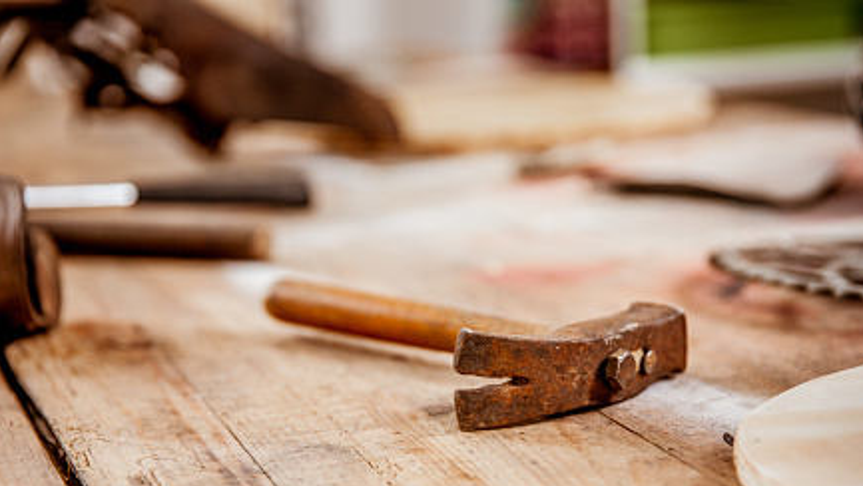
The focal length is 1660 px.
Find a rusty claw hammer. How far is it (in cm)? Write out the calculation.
Location: (507, 351)
Endpoints: (268, 307), (678, 371)
Size in the image = √((678 - 268)² + (371 - 307)²) = 415 px
Physical size ≈ 19.7 cm
Distance from the camera = focal length × physical size / size in the image = 1660 × 19.7 / 415 = 78.8 cm
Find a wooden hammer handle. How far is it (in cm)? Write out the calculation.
Location: (381, 315)
Endpoints: (268, 299), (545, 331)
Size in the image = √((545 - 268)² + (331 - 299)²) = 279 px
Physical size ≈ 14.7 cm
Distance from the camera = focal length × physical size / size in the image = 1660 × 14.7 / 279 = 87.5 cm
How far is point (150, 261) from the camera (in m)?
1.148
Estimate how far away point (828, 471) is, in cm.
68.8
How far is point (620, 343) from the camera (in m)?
0.789
